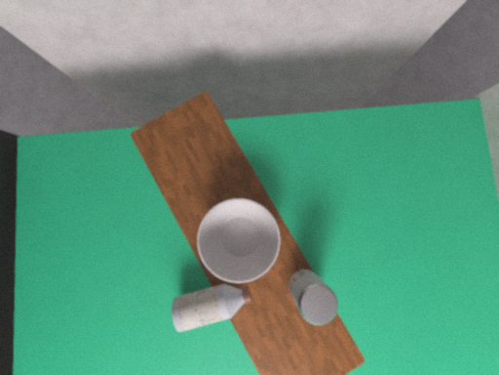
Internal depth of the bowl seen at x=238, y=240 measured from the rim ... 7.4 cm
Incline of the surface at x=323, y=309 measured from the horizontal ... 0 degrees
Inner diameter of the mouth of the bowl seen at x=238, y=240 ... 14.8 cm
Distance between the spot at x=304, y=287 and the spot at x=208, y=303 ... 18.4 cm
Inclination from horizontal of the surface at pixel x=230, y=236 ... 0 degrees
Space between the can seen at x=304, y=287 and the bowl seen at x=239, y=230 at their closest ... 5.7 cm
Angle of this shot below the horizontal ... 84 degrees
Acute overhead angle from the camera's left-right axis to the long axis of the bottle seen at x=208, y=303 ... 15 degrees
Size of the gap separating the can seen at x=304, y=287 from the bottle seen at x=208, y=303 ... 8.0 cm
